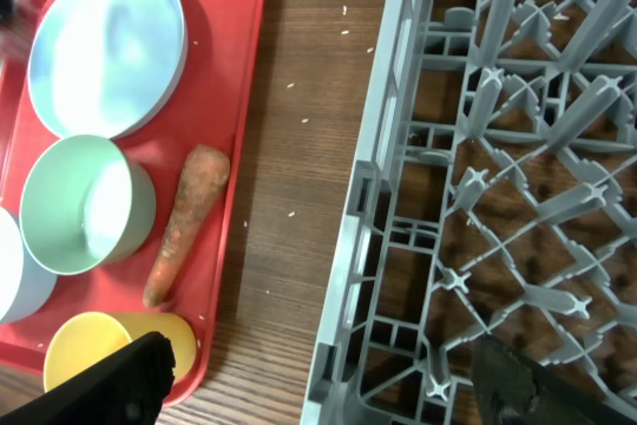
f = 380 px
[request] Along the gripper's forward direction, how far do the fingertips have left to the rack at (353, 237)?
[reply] 100 millimetres.
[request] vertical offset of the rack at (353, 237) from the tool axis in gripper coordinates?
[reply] 22 millimetres down.
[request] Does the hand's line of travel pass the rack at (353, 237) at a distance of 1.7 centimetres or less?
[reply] No.
